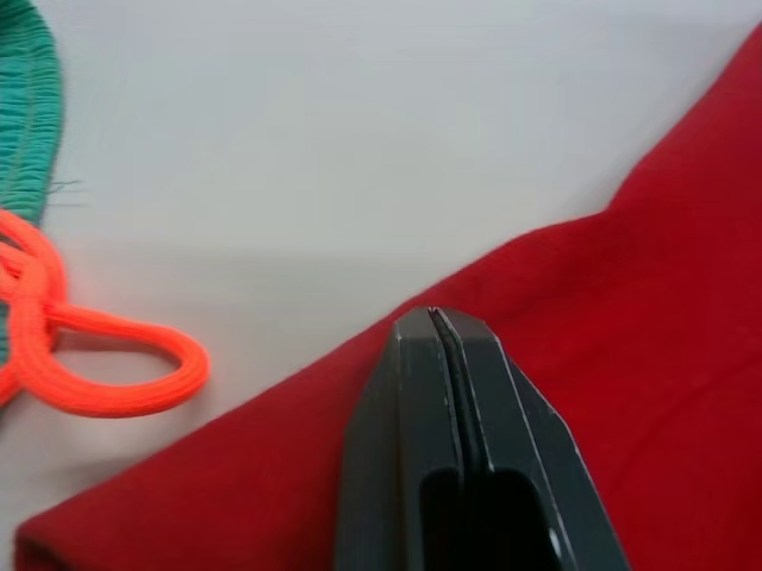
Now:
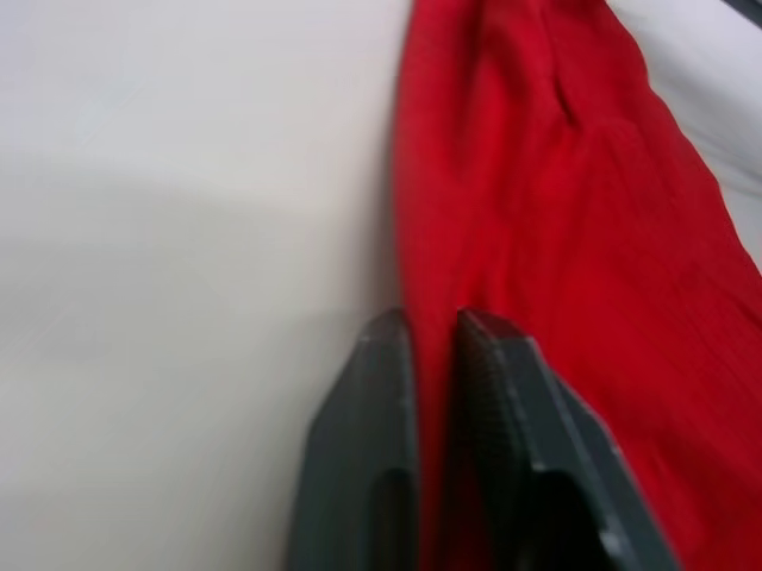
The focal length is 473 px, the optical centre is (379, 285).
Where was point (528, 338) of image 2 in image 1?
on the gripper
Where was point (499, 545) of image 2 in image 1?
on the gripper
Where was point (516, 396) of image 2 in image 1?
on the gripper
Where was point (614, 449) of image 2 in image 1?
on the gripper
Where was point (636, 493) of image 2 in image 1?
on the gripper
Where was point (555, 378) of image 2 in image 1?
on the gripper
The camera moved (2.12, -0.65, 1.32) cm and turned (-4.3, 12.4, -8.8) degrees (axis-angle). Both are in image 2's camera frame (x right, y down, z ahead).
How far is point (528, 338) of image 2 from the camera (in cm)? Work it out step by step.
Same point in image 1: it moves with the camera, so can't triangulate
Depth by eye ≈ 7.3 cm
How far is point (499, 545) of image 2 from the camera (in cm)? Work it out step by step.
Same point in image 1: it moves with the camera, so can't triangulate
Depth by eye ≈ 6.5 cm
